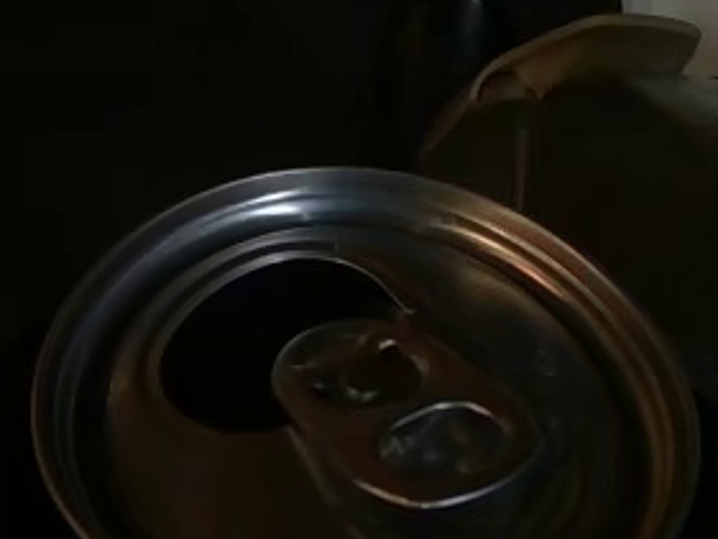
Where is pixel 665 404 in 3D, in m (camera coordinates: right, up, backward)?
(0.023, -0.010, -0.078)

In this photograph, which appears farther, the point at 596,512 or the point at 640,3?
the point at 640,3

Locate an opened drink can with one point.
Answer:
(369, 435)

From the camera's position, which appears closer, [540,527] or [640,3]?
[540,527]

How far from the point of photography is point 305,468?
76 millimetres

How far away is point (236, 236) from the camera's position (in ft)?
0.297

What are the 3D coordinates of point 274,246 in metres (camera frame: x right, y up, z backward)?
(-0.007, 0.002, -0.090)

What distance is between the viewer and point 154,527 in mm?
70

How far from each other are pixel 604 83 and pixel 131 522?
0.534 ft

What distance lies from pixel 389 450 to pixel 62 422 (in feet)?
0.080

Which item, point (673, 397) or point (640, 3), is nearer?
point (673, 397)

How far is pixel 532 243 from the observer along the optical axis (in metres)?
0.089

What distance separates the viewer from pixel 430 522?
0.072 metres

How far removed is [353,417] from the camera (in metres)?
0.078

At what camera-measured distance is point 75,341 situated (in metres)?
0.081

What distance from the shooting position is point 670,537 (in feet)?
0.229

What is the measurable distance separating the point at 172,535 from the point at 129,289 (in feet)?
0.079

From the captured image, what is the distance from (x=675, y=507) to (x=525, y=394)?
0.045 feet
